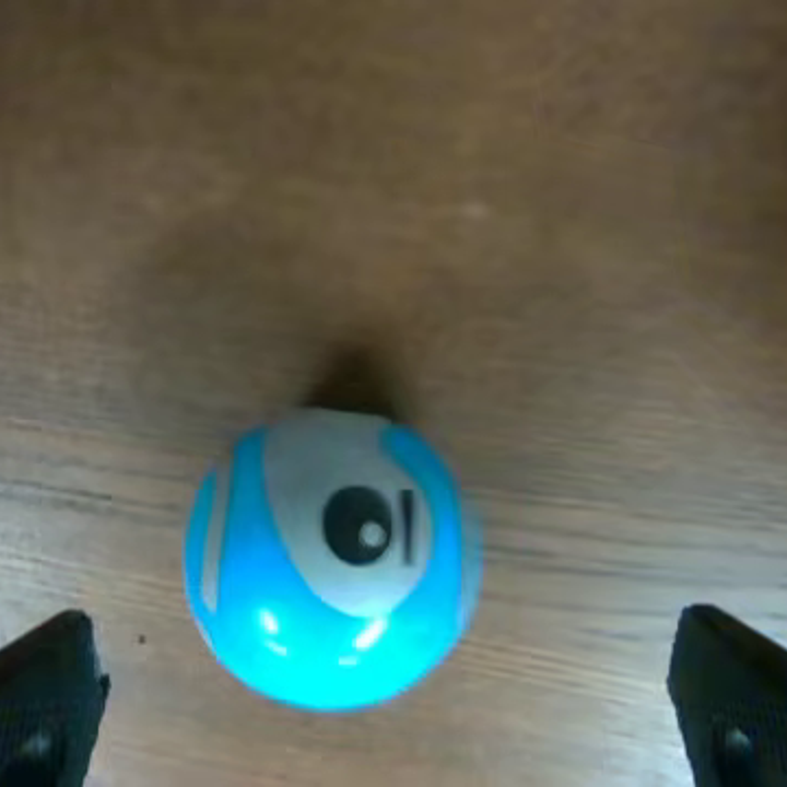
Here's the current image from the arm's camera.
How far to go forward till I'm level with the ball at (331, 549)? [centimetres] 2.6
